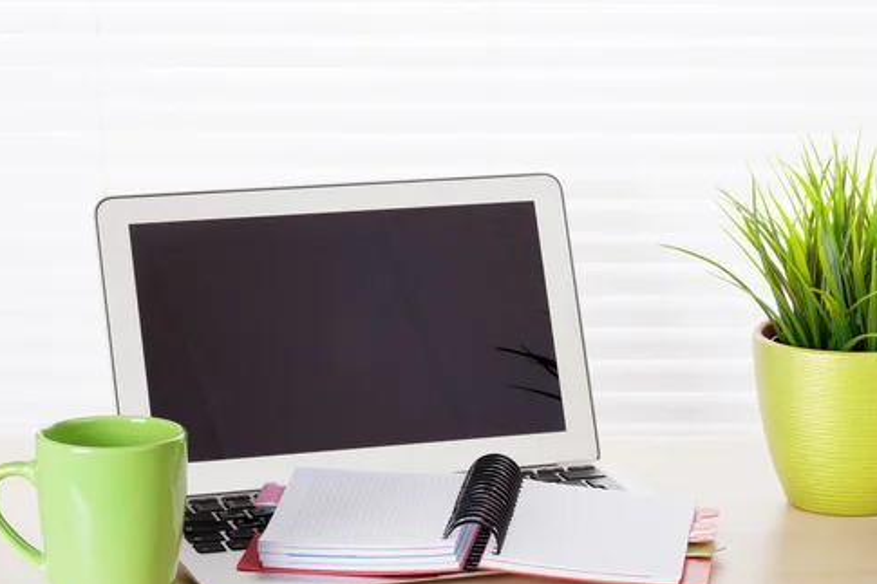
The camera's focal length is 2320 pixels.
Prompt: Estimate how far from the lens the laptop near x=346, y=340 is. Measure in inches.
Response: around 57.8 in

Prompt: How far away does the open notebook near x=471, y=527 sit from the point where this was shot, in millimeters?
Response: around 1292 mm

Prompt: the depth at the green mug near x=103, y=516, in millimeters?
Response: around 1187 mm

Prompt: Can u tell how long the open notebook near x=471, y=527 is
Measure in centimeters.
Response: around 23.3 cm

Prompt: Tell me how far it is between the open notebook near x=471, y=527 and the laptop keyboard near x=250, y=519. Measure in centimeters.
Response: around 14.3 cm

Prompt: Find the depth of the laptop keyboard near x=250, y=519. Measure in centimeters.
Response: around 135.4 cm

